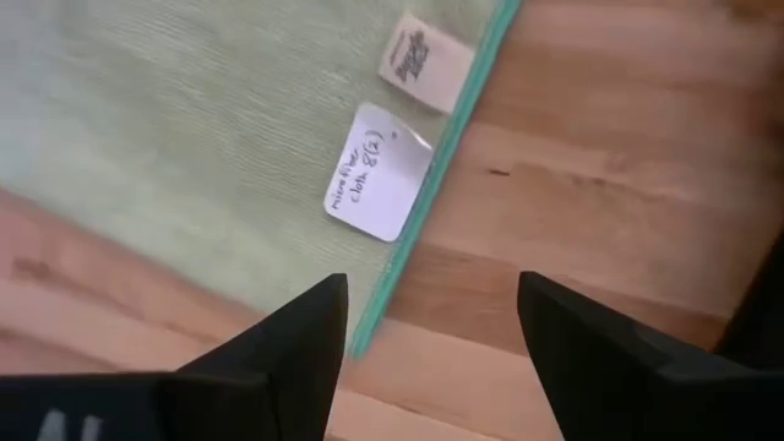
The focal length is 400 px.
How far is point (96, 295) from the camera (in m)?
0.231
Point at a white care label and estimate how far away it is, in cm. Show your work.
Pixel: (387, 154)
Endpoints: (355, 225), (400, 122)
Size in pixels = √((400 − 355)² + (225 − 122)²) = 112 px
Physical size ≈ 5.1 cm
Depth = focal length × physical size ÷ size in pixels = 400 × 5.1 ÷ 112 = 18.2 cm
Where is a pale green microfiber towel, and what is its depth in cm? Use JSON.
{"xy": [180, 102], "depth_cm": 18.2}
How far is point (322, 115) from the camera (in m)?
0.172
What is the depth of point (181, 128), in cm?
18.6
